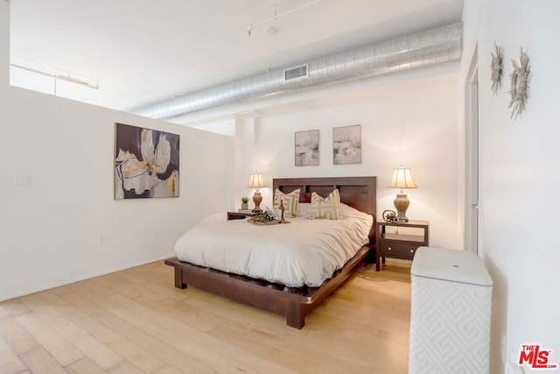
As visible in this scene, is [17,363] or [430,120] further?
[430,120]

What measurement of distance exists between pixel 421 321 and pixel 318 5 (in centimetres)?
285

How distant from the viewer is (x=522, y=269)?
1051 mm

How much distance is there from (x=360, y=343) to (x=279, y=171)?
11.4 ft

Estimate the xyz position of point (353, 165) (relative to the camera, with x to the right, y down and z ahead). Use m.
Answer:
(1.22, -0.36, 4.27)

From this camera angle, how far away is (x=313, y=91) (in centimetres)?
407

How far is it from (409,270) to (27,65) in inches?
245

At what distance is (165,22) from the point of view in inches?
112

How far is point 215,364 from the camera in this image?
1712 mm

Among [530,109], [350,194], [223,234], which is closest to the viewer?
[530,109]

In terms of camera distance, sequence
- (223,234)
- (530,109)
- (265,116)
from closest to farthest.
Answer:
(530,109) < (223,234) < (265,116)

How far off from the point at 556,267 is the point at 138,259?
4.40 m

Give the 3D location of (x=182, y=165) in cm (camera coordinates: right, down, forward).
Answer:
(-174, -39, 462)

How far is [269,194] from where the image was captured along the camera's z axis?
5113mm

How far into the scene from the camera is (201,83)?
4625 millimetres

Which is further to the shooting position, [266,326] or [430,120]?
[430,120]

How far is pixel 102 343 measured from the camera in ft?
6.33

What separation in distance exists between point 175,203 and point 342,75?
11.0 ft

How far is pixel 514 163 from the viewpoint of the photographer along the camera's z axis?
3.82ft

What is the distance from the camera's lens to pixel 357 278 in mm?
3316

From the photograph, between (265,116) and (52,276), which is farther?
(265,116)

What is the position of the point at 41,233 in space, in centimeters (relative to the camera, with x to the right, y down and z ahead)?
(-270, 53, 293)

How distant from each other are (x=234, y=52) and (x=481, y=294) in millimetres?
3632
